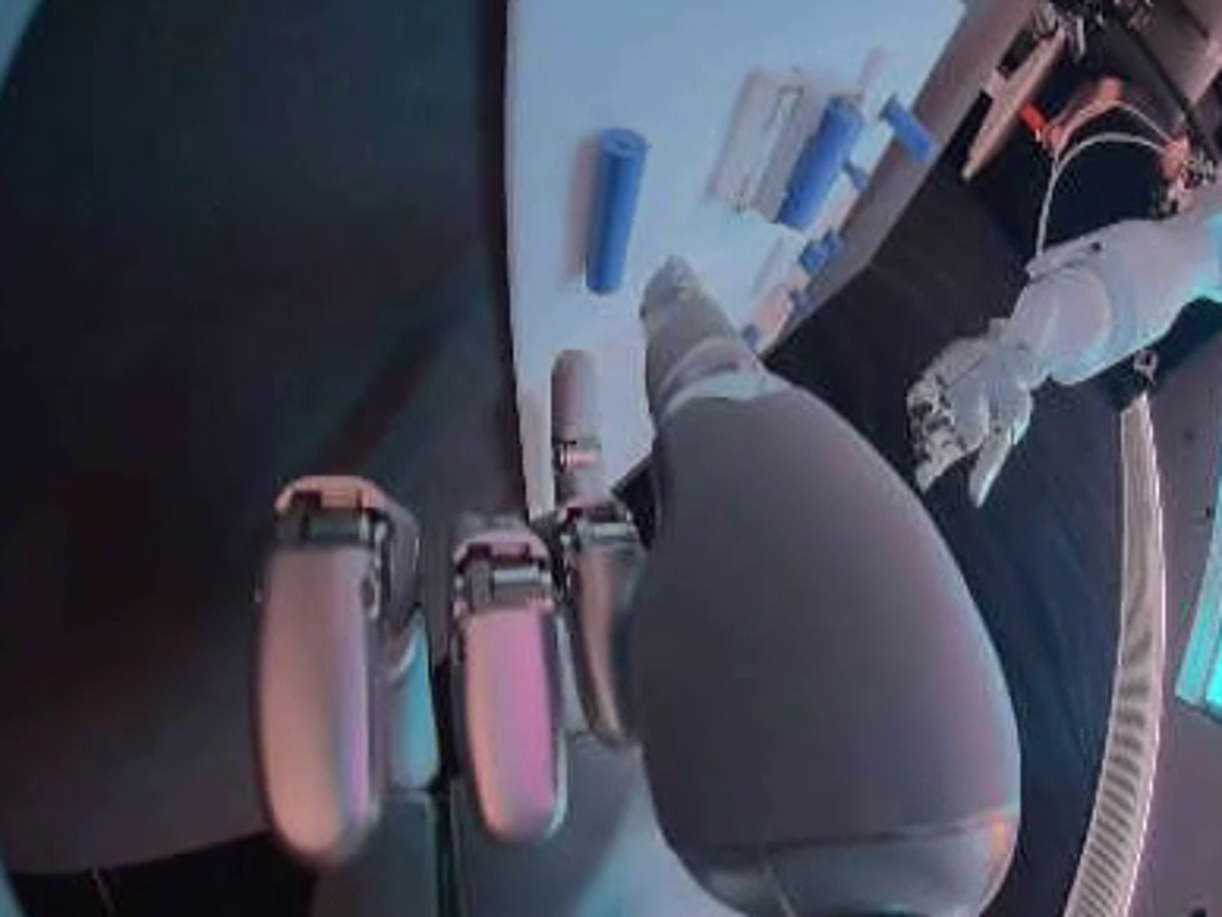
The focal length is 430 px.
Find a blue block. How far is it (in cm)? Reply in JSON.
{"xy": [622, 152], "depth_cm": 11.3}
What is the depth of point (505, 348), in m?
0.16
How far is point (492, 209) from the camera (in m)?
0.11
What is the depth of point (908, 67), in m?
0.23
